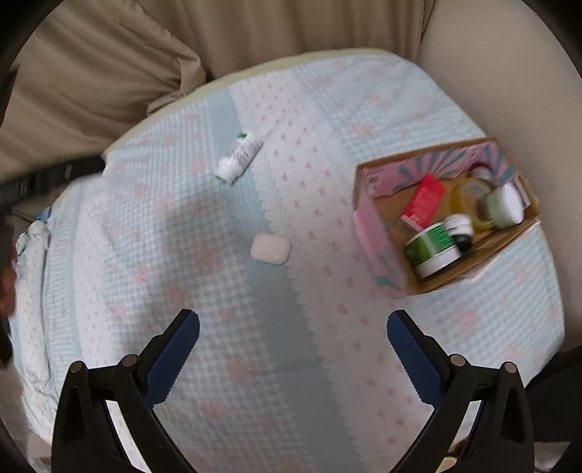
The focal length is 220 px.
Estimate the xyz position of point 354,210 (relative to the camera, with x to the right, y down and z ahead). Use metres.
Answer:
(0.088, -0.052, 0.303)

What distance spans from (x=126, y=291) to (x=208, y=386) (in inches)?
9.65

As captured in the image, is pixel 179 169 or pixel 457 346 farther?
pixel 179 169

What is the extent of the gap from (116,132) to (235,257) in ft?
2.512

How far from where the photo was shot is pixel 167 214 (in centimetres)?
38.2

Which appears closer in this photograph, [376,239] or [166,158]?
[376,239]

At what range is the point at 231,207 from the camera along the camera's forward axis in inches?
14.35

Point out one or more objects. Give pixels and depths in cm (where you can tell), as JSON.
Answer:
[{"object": "small white rounded case", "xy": [271, 248], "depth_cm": 32.8}, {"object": "white-lidded jar", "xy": [507, 204]}, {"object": "green-banded jar", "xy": [433, 249], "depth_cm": 23.0}, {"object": "red carton", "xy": [426, 200], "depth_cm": 27.4}, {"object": "small black-and-white jar", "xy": [460, 227], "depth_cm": 24.2}]

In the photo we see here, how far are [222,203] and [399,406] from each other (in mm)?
428

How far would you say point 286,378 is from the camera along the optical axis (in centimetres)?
27.1

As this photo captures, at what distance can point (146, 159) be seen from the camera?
17.56 inches

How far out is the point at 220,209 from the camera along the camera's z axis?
0.367m

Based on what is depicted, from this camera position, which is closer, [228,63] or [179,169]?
[179,169]

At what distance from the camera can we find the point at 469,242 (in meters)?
0.243

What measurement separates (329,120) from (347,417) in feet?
1.687

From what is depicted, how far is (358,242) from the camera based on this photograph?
0.316 m

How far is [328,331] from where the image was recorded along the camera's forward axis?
0.285m

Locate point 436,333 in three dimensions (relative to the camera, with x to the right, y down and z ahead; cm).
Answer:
(20.6, 12.3, 25.1)
